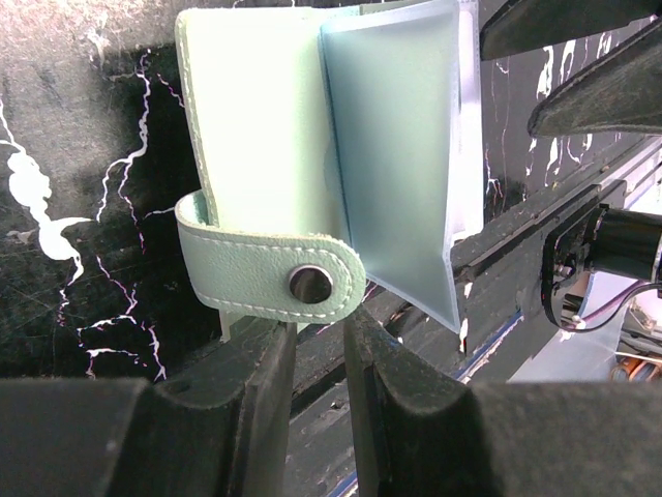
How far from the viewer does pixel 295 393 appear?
0.654ft

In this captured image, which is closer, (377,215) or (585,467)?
(585,467)

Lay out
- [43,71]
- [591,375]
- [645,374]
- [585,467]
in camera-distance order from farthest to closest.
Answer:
[645,374] → [591,375] → [43,71] → [585,467]

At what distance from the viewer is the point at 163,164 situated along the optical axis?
13.1cm

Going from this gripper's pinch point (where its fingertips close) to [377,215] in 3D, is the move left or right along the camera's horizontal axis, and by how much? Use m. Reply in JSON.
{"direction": "right", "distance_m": 0.019}

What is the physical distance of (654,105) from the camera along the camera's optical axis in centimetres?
13.9

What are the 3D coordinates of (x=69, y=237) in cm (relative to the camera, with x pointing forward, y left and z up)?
(11.7, 7.0, 0.3)

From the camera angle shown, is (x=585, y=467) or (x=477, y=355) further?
(x=477, y=355)

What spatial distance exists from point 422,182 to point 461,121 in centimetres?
2.0

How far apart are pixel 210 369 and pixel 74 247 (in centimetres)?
6.2

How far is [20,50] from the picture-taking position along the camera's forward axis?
0.102 meters

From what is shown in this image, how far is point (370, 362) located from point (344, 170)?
0.081 m

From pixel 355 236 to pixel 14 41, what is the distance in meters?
0.110

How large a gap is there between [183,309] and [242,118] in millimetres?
67

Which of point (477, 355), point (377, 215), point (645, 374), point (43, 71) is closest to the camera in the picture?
point (43, 71)

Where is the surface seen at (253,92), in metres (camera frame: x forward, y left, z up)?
(0.118, 0.020, 0.041)

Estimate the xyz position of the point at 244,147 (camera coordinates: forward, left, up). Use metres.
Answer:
(0.118, 0.023, 0.027)

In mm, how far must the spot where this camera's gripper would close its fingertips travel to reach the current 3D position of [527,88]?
228

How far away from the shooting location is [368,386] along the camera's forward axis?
0.080m

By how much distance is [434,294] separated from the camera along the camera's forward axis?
139mm

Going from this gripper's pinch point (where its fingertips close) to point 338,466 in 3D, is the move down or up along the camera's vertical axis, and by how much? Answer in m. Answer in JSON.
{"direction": "down", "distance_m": 0.095}

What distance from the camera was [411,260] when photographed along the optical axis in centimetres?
14.2

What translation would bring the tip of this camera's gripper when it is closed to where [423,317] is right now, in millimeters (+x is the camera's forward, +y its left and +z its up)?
(118, -59, -22)

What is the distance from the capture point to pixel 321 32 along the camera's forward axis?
139 mm

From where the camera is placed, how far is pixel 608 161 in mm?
458

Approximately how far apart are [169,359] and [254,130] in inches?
3.16
